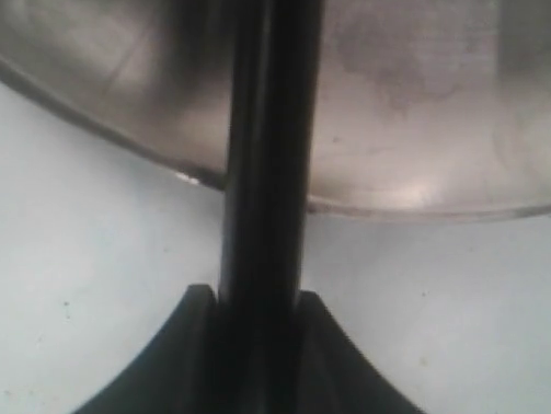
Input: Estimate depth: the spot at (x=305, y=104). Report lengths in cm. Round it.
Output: 10cm.
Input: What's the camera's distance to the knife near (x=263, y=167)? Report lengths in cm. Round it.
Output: 10cm.
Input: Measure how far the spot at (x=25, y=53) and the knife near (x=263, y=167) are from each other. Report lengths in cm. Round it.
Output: 5cm.
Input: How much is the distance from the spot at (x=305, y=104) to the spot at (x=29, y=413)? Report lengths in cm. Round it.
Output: 11cm.
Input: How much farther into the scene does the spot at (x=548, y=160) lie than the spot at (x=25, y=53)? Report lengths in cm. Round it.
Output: 3cm.
